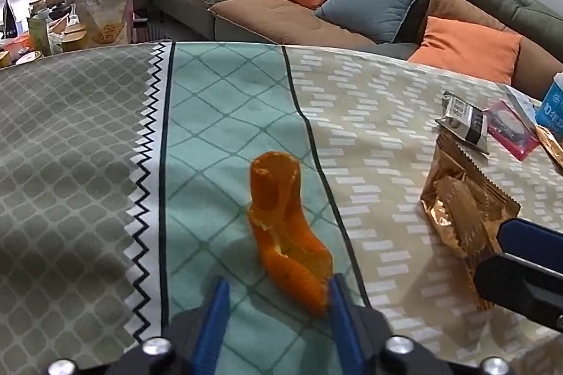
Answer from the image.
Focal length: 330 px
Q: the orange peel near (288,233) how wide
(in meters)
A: approximately 0.024 meters
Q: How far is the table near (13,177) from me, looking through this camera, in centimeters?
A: approximately 12.1 centimeters
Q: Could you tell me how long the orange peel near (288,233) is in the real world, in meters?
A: approximately 0.067 meters
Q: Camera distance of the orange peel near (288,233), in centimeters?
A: approximately 13.5 centimeters
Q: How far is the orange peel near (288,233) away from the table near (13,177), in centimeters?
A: approximately 13.7 centimeters
